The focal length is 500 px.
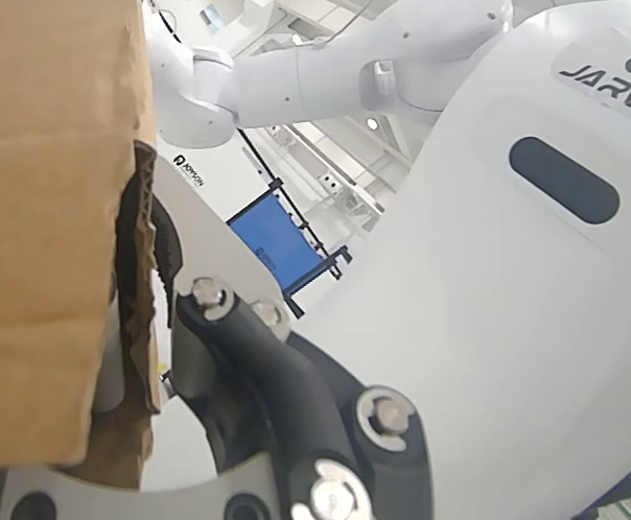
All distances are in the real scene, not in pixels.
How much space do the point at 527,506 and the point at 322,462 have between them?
0.346 metres

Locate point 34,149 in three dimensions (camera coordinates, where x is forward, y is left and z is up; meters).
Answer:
(0.063, 0.039, 0.015)

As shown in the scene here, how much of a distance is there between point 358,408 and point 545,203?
0.286 metres

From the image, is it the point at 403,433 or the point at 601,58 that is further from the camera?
the point at 601,58

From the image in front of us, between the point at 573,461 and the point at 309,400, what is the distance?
0.312 m

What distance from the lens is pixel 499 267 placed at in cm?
35.2

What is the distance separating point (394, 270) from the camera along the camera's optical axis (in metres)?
0.410

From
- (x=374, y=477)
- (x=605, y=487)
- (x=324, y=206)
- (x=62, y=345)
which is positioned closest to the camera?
(x=62, y=345)

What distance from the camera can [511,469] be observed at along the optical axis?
35.8 cm

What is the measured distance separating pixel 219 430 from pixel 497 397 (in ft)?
0.950

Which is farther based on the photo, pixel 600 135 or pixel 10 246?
pixel 600 135

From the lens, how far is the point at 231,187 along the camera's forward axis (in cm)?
414.6

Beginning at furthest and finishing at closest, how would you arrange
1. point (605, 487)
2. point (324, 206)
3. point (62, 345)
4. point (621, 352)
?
point (324, 206)
point (605, 487)
point (621, 352)
point (62, 345)

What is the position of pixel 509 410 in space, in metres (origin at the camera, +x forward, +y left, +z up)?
(0.349, -0.106, -0.084)

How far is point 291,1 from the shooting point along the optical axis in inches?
263.95

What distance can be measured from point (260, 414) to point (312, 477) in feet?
0.044

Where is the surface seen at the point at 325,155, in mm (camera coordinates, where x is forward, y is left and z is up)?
(6413, -148, 1280)

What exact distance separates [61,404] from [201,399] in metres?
0.043

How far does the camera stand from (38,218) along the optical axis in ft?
0.194

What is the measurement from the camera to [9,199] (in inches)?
2.31

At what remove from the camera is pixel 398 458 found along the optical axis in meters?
0.081

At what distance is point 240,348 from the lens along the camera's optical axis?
0.281 feet

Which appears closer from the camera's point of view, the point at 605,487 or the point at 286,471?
the point at 286,471
